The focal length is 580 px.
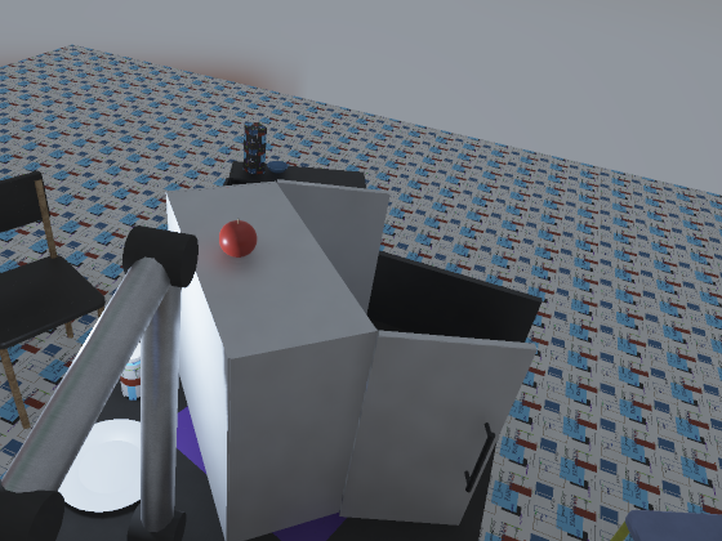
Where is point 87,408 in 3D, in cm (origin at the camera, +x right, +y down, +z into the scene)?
(-29.7, 15.0, 60.5)

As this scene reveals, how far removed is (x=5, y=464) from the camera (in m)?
2.064

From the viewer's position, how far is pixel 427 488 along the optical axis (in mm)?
1105

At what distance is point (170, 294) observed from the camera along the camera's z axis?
2.463 feet

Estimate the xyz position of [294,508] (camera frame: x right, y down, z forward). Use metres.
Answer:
(-0.126, 0.449, 1.084)

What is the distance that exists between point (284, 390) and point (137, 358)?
0.521 metres

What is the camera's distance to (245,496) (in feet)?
3.266

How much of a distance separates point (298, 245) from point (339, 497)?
0.502m

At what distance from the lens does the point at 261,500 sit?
3.354 feet

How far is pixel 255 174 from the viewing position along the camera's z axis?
243.6 cm

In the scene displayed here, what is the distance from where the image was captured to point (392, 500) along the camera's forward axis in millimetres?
1124

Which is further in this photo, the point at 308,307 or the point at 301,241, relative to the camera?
the point at 301,241

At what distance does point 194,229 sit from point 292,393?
362mm

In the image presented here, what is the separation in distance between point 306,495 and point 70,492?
0.465m

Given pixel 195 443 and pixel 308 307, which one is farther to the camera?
pixel 195 443

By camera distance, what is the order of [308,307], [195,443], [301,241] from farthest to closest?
[195,443] > [301,241] > [308,307]

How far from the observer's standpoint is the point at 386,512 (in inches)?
45.12
